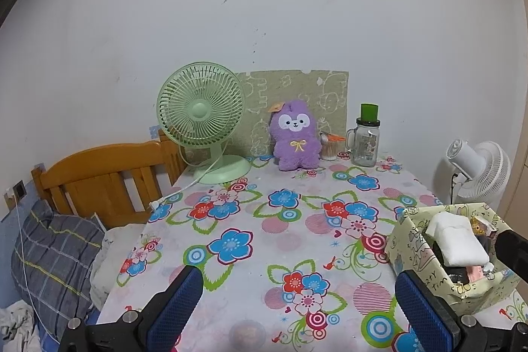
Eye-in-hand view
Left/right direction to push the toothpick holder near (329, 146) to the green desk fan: left.
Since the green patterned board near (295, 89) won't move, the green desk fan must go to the right in the image to meet it.
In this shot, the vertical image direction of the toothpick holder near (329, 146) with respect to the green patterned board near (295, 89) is down.
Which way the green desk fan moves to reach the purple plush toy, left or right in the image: right.
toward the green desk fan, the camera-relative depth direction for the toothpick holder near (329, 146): closer
